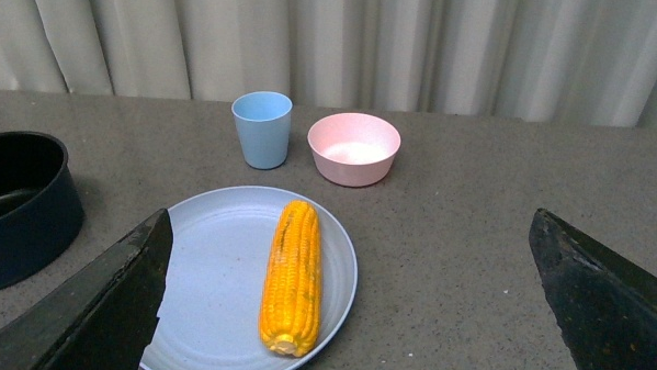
Question: Under 800 millimeters from my fingertips to the plate at (x=213, y=260)?
Answer: Yes.

Question: Next target the corn at (x=293, y=277): what gripper-frame move gets the fingertips there (millimetres)?
Answer: 20 millimeters to the left, 228 millimeters down and 177 millimeters forward.

